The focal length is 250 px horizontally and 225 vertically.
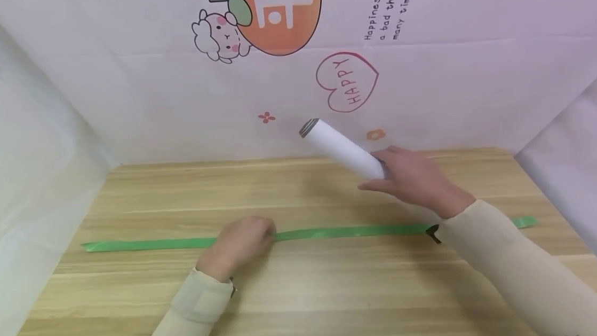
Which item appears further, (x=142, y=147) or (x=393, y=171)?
(x=142, y=147)

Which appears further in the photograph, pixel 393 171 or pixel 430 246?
pixel 430 246

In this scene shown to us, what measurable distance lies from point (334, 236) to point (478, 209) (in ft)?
0.80

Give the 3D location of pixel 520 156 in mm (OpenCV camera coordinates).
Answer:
(549, -31, 655)

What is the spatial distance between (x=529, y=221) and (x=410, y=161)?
33.4 centimetres

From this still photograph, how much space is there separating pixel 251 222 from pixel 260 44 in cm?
31.8

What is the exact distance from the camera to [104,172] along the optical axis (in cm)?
59.5

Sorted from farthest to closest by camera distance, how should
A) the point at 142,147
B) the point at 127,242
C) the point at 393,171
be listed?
the point at 142,147 > the point at 127,242 > the point at 393,171

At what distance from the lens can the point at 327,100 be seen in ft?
1.67

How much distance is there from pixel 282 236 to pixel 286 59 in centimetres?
36.9

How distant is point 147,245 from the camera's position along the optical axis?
47.7cm

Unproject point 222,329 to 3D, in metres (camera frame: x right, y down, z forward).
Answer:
(-0.122, 0.288, 0.393)

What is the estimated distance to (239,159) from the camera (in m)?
0.60

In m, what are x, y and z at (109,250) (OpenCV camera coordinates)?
(-0.370, 0.180, 0.474)

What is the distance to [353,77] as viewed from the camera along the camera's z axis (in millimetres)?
469

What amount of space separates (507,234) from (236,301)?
40.2 cm

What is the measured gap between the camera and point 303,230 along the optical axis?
1.590 feet

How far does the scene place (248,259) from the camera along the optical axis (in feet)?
1.23

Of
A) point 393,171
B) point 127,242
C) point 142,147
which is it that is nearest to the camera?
point 393,171

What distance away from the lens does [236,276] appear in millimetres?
438

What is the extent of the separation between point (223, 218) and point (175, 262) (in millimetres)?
135

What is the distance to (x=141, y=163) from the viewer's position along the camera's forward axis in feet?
1.98
